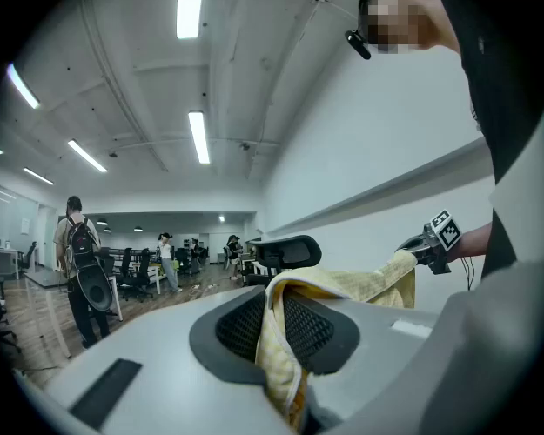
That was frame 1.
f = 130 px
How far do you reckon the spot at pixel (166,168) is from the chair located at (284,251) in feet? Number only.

14.2

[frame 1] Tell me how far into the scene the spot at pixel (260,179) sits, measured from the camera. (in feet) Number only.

13.0

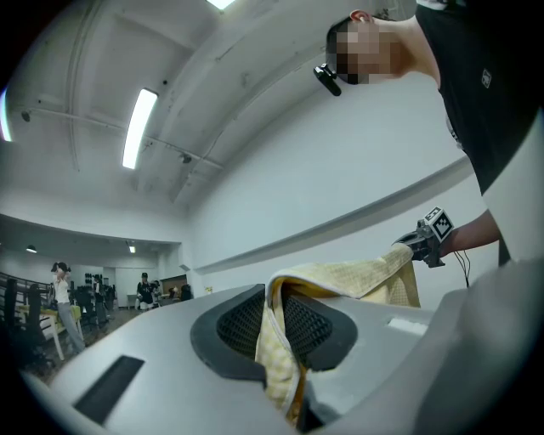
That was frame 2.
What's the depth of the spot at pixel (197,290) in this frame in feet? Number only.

7.9

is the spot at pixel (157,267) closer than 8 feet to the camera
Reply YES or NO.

NO.

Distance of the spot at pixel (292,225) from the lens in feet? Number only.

4.1

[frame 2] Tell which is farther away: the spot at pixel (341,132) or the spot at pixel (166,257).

spot at pixel (166,257)

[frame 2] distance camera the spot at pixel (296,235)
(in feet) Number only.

4.3

